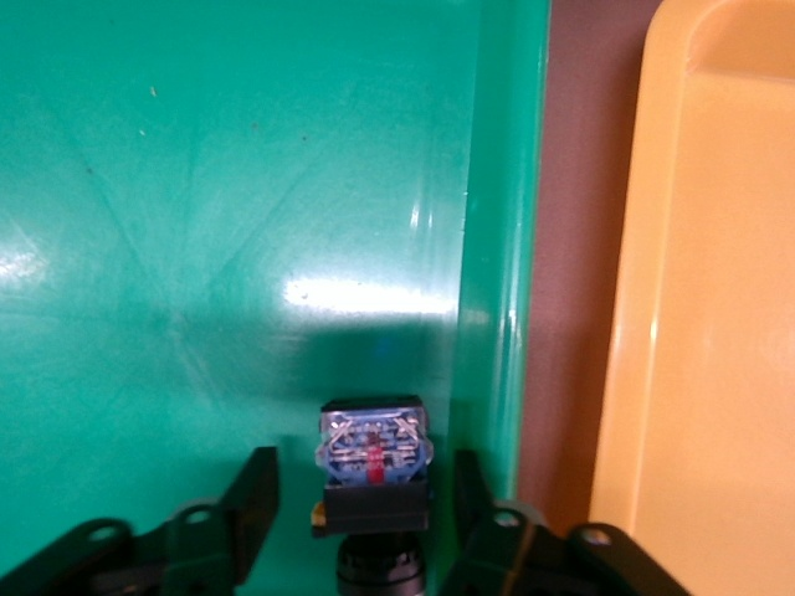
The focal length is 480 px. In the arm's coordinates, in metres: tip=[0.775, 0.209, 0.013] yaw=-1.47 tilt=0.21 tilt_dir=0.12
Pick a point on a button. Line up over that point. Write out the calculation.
Button: pixel (373, 453)
Where the gripper would land: (369, 474)
Error right in the image ≈ 0.002 m
Error up in the image ≈ 0.010 m
Image right, in the arm's axes = (cos(yaw), sin(yaw)) = (cos(-1.47), sin(-1.47)) = (0.101, -0.995)
Image up, in the arm's axes = (-sin(yaw), cos(yaw)) = (0.995, 0.101)
Move = error right × image right + error up × image up = 0.002 × (0.101, -0.995) + 0.010 × (0.995, 0.101) = (0.010, -0.001) m
Goal = tip + move = (0.775, 0.209) + (0.010, -0.001) = (0.785, 0.208) m
Distance to move = √(0.010² + (-0.001)²) = 0.010 m
Lined up already (within 0.02 m)? 0.010 < 0.02, so yes
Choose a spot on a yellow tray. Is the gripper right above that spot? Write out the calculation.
Yellow tray: pixel (708, 312)
Where the gripper would land: (369, 474)
Error right in the image ≈ 0.128 m
Error up in the image ≈ 0.054 m
Image right, in the arm's axes = (cos(yaw), sin(yaw)) = (cos(-1.47), sin(-1.47)) = (0.101, -0.995)
Image up, in the arm's axes = (-sin(yaw), cos(yaw)) = (0.995, 0.101)
Move = error right × image right + error up × image up = 0.128 × (0.101, -0.995) + 0.054 × (0.995, 0.101) = (0.067, -0.122) m
Goal = tip + move = (0.775, 0.209) + (0.067, -0.122) = (0.842, 0.087) m
Distance to move = √(0.067² + (-0.122)²) = 0.139 m
Lined up (within 0.02 m)? 0.139 ≥ 0.02, so no
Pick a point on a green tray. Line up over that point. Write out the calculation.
Green tray: pixel (186, 248)
Where the gripper would land: (369, 474)
Error right in the image ≈ -0.069 m
Error up in the image ≈ 0.081 m
Image right, in the arm's axes = (cos(yaw), sin(yaw)) = (cos(-1.47), sin(-1.47)) = (0.101, -0.995)
Image up, in the arm's axes = (-sin(yaw), cos(yaw)) = (0.995, 0.101)
Move = error right × image right + error up × image up = -0.069 × (0.101, -0.995) + 0.081 × (0.995, 0.101) = (0.074, 0.077) m
Goal = tip + move = (0.775, 0.209) + (0.074, 0.077) = (0.849, 0.286) m
Distance to move = √(0.074² + 0.077²) = 0.107 m
Lined up already (within 0.02 m)? 0.107 ≥ 0.02, so no
